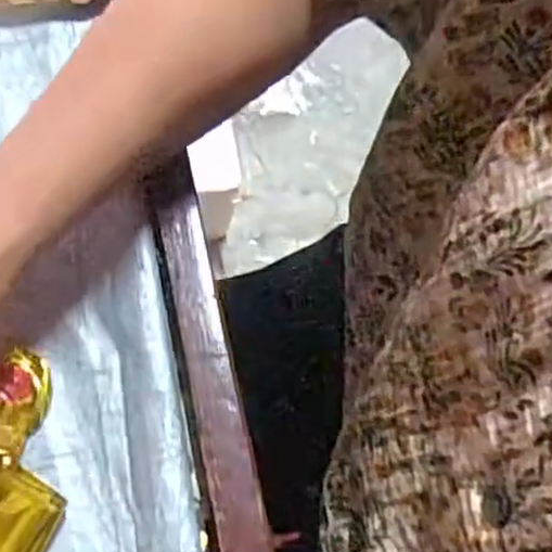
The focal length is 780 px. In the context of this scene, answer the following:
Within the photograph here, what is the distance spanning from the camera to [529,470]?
0.255m

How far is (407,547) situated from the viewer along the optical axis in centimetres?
31.9

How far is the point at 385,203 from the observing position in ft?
1.189

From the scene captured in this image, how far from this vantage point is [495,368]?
0.273 meters

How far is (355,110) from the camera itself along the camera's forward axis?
120.1 centimetres

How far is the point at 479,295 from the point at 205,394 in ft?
0.395

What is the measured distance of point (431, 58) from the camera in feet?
0.986

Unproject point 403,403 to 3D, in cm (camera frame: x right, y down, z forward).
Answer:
(4.8, 4.9, 31.7)

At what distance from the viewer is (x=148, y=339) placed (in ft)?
1.100

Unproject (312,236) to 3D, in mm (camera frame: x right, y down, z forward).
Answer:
(51, -60, 1202)

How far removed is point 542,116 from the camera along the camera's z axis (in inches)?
9.95

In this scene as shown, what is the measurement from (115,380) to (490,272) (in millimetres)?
159

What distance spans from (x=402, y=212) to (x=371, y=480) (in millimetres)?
115

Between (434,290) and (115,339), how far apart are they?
134 millimetres

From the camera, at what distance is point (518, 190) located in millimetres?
259

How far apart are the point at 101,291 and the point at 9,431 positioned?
0.235ft

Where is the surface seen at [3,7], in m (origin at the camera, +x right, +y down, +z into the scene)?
(-0.139, -0.138, 0.379)
